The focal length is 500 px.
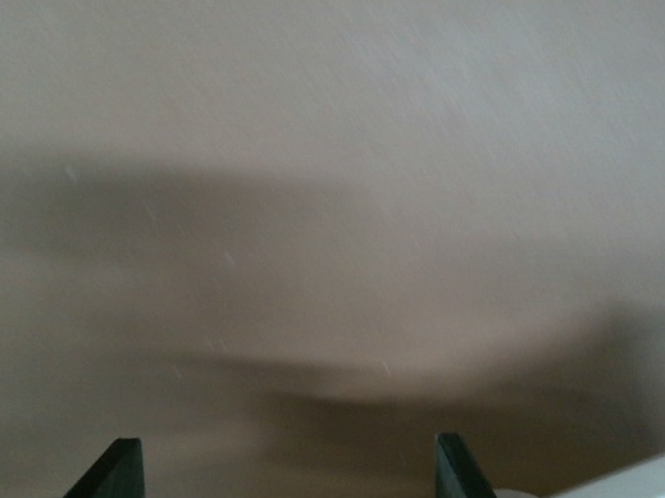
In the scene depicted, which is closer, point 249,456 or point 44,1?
point 44,1

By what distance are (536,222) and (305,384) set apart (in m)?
0.12

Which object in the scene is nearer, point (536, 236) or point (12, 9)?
point (12, 9)

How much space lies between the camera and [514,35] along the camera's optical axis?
0.595 ft

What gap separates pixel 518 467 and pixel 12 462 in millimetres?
222

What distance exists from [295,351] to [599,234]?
0.13 m

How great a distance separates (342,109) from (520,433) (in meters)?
0.16

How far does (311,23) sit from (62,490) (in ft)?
0.72

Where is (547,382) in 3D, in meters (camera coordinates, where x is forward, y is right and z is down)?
(0.215, 0.093, 0.058)

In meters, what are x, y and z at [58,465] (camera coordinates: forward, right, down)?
(0.208, -0.118, 0.093)

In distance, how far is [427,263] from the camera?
7.83 inches

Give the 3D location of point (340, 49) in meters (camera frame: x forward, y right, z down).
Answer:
(0.178, 0.003, -0.071)

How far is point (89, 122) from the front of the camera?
176 millimetres

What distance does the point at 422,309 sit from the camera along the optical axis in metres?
0.20

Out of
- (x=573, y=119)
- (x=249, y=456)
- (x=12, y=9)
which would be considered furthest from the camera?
(x=249, y=456)

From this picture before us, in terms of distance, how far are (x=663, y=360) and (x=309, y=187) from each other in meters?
0.17

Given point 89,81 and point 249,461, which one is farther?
point 249,461

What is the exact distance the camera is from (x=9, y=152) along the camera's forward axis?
0.579 feet

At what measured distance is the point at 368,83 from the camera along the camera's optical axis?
0.595ft

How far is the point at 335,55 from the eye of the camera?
0.584 feet

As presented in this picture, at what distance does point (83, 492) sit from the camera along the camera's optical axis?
116 mm

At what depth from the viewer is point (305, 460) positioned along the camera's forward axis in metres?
0.21

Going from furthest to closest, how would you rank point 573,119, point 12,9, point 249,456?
point 249,456
point 573,119
point 12,9
